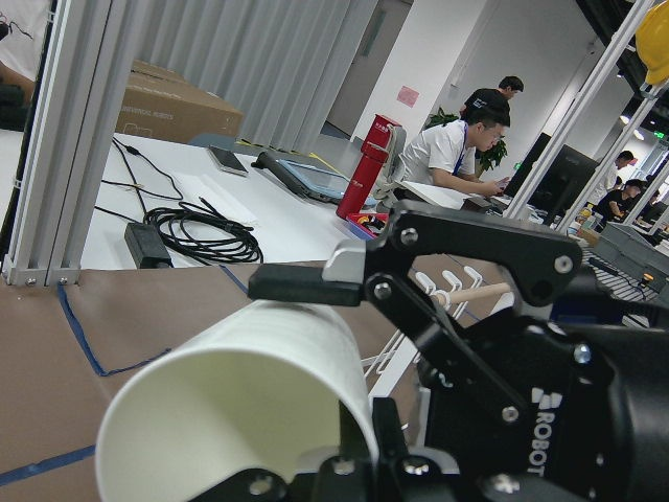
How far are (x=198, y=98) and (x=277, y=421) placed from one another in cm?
314.4

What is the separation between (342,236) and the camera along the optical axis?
1266mm

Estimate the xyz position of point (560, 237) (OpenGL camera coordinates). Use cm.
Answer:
(7.1, 0.5, -15.4)

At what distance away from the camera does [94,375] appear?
44.5cm

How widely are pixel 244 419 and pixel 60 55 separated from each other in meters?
0.362

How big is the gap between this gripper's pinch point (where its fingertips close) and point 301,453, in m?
0.049

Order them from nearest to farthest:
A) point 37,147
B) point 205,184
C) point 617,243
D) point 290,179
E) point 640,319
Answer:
point 640,319 → point 37,147 → point 205,184 → point 290,179 → point 617,243

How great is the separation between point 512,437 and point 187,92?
3300 mm

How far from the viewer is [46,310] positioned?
48.6cm

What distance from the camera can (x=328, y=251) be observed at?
45.01 inches

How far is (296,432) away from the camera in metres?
0.199

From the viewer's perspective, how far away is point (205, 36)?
357.3cm

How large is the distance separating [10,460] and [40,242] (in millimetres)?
218

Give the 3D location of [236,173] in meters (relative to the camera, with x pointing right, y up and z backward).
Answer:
(-0.274, 0.219, -1.324)

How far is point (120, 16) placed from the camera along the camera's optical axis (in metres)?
0.409

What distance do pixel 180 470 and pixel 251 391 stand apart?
4.3 cm

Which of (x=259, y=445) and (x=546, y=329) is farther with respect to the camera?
(x=259, y=445)

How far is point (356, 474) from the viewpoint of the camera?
4.36 inches

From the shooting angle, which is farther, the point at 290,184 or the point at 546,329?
the point at 290,184

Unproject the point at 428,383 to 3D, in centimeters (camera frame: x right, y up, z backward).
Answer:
(3.0, -4.3, -16.2)

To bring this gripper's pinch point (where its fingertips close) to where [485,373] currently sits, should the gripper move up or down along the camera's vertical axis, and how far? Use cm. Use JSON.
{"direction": "up", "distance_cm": 1.9}

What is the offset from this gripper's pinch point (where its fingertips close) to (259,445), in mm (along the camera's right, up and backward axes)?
(-43, -19, -32)

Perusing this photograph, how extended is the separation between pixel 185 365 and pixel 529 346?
0.115 metres

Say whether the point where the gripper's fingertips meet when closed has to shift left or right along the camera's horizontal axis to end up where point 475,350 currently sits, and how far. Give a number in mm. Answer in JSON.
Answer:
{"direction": "right", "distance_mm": 34}

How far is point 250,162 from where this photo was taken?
4.847 ft

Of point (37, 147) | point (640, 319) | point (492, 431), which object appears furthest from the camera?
point (37, 147)
